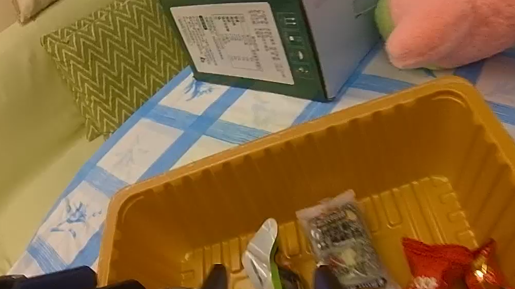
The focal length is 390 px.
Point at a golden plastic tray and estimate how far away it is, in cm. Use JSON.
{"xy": [374, 105], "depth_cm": 24.2}
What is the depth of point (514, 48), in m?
0.341
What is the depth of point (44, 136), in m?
1.106
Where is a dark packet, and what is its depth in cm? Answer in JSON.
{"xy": [338, 233], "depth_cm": 24.2}
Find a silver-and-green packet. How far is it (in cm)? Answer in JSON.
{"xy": [272, 264], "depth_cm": 23.8}
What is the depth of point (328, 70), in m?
0.354
